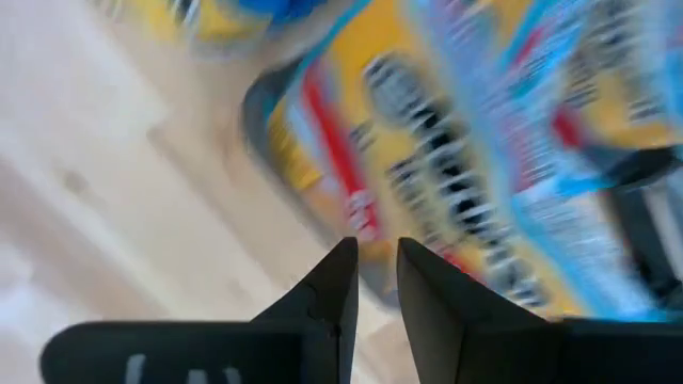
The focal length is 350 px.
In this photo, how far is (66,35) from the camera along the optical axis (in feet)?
0.605

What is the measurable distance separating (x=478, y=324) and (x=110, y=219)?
0.759 ft

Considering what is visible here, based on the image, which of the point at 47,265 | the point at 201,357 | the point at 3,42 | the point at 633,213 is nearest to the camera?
the point at 201,357

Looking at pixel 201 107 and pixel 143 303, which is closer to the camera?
pixel 201 107

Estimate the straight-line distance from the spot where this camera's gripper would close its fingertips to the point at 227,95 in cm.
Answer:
14.9

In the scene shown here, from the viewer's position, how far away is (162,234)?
22.3cm

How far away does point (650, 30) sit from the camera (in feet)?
0.444

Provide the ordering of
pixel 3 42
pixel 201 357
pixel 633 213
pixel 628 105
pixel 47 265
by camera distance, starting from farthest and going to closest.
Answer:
pixel 633 213 → pixel 47 265 → pixel 3 42 → pixel 628 105 → pixel 201 357

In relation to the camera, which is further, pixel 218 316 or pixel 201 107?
pixel 218 316

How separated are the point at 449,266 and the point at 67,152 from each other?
0.225 m

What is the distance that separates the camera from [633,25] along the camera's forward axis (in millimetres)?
138

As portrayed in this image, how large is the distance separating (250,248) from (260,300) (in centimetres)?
4.2

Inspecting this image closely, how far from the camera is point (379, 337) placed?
275 mm

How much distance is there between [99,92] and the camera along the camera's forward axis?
19.4 cm

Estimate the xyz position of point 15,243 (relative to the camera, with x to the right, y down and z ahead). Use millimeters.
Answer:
(-201, 30, 209)

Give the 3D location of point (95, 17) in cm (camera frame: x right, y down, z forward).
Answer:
(-13.4, -9.6, 18.4)

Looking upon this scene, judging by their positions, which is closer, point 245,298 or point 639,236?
point 245,298

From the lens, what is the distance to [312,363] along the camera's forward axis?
0.038 meters

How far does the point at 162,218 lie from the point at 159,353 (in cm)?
20.8

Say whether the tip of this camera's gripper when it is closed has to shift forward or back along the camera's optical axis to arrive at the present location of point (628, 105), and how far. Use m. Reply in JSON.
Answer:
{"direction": "forward", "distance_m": 0.045}

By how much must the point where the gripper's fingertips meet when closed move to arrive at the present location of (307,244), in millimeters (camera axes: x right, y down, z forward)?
(-35, 17, 134)

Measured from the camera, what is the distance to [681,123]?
14.5 cm

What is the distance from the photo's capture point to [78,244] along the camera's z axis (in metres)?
0.215

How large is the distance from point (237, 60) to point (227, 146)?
0.170ft

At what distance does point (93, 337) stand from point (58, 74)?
21.8cm

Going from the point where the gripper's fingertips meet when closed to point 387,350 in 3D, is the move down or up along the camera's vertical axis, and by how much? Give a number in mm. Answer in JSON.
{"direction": "down", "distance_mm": 109}

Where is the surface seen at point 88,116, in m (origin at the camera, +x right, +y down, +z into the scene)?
(-0.147, -0.045, 0.197)
